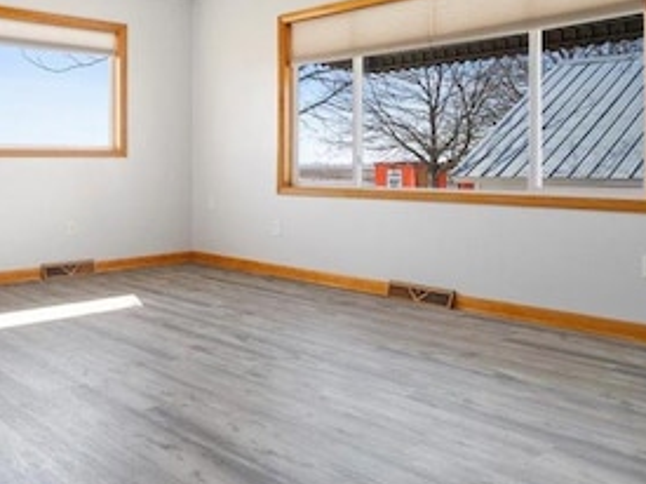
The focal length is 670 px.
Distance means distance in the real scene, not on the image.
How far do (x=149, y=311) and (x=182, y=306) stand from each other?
0.25 m

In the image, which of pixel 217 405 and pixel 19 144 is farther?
pixel 19 144

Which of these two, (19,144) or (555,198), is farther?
(19,144)

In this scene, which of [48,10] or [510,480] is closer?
[510,480]

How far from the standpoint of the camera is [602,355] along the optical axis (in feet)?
12.2

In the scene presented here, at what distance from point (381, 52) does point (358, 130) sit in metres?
0.63

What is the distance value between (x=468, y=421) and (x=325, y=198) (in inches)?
111

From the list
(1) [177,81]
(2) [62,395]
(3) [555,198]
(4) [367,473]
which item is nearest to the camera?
(4) [367,473]

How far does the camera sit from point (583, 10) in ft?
13.4

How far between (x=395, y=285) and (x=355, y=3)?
2076 millimetres

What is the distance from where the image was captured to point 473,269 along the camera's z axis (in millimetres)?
4604

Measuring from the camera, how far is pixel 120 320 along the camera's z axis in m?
3.93

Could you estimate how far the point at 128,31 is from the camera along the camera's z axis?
5.57 m

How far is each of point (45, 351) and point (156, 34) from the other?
3.57m

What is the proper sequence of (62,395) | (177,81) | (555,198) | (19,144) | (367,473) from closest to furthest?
(367,473) → (62,395) → (555,198) → (19,144) → (177,81)

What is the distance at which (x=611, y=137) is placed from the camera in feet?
14.2

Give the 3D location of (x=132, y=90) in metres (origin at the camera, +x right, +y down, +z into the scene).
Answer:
(-1.70, -1.35, 5.68)

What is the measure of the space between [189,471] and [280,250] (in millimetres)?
3629

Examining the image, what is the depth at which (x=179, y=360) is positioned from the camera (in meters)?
3.22

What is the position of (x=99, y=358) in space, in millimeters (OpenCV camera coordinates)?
(-1081, 560, 3174)

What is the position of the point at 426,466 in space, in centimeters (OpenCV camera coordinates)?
(29, 68, 230)

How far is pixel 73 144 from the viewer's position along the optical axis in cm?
537

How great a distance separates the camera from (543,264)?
14.2 ft
